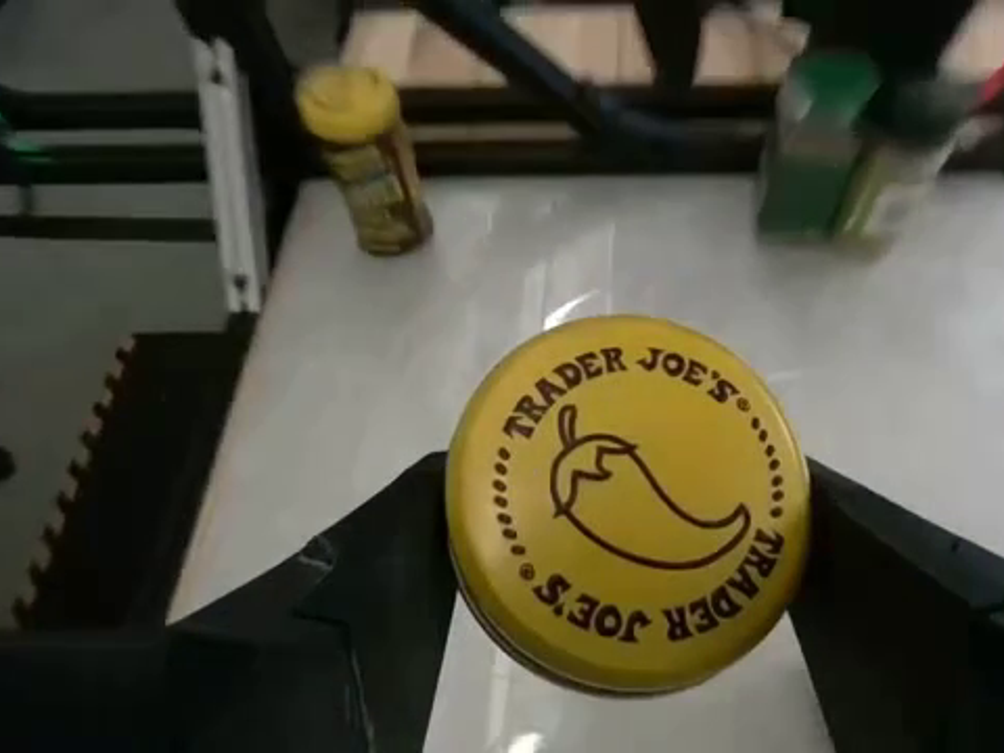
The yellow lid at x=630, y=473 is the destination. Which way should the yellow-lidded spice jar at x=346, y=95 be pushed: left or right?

right

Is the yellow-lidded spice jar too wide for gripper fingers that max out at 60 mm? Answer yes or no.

No.

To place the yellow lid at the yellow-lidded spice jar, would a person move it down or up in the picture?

up

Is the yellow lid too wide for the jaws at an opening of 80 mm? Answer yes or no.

No.

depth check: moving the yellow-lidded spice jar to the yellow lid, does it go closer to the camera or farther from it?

closer

